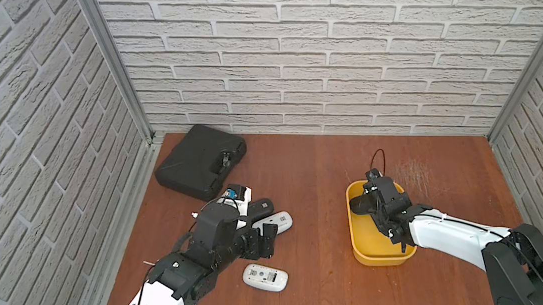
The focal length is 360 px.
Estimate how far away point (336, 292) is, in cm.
89.6
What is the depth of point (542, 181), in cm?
101.8
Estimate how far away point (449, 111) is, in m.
1.196
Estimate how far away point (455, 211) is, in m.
1.042
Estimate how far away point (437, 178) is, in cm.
112.2
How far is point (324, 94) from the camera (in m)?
1.145
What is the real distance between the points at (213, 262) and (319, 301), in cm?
38.9
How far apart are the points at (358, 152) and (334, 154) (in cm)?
8.2
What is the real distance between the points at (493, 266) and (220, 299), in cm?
63.1
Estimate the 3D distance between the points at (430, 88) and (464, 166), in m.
0.275
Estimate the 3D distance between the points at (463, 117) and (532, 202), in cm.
34.1
